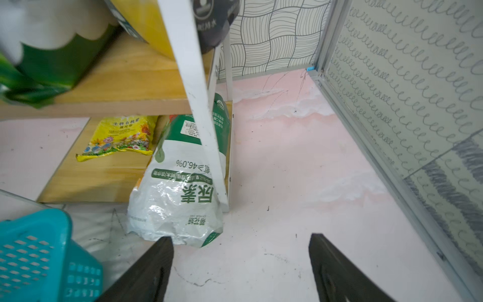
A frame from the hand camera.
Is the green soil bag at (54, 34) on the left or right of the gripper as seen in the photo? left
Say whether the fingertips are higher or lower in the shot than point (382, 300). higher
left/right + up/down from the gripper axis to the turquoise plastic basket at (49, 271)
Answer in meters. 0.17 m left and 0.07 m down
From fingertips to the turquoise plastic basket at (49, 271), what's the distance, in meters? around 0.18 m
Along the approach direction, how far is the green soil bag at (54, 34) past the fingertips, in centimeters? around 5 cm
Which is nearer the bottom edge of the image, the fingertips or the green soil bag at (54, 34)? the fingertips
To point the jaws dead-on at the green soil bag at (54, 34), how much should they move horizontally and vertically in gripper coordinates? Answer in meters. 0.11 m left and 0.10 m up
